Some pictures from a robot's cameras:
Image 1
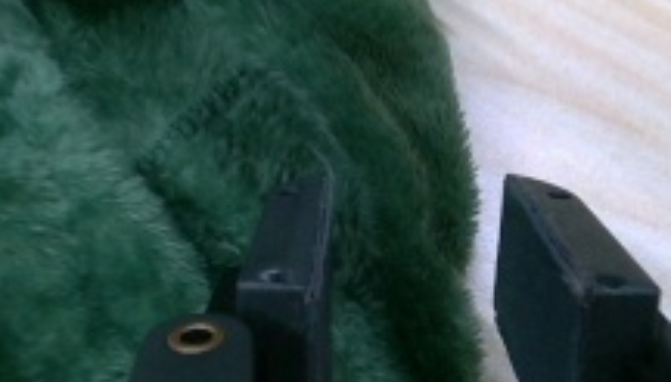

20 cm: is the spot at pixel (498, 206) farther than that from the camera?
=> No.
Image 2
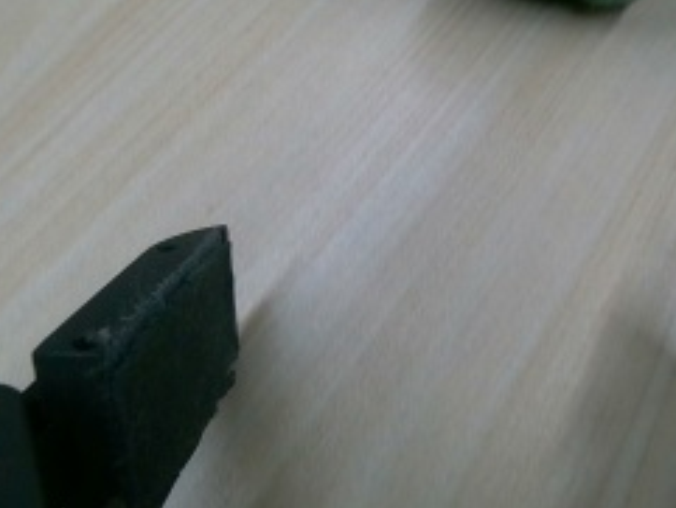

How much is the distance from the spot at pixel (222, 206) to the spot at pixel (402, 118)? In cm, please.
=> 4 cm.
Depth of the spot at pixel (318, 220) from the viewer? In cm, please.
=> 12 cm.
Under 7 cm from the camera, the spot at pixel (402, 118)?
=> No.
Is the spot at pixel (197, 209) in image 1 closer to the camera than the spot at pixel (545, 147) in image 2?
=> Yes.
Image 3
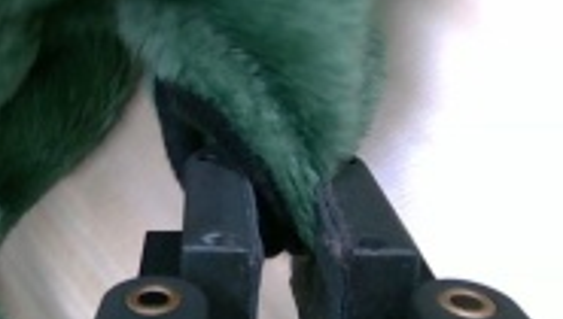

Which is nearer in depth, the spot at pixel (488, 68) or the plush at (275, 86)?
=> The plush at (275, 86).
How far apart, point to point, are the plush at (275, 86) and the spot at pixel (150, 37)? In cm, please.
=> 2 cm.
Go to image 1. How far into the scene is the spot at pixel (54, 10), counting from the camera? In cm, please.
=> 14 cm.
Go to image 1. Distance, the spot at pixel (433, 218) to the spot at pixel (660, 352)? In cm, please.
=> 4 cm.
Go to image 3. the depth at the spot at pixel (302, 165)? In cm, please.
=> 9 cm.
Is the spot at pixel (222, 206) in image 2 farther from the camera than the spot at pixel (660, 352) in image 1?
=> Yes.
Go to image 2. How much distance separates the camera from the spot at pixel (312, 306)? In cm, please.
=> 11 cm.
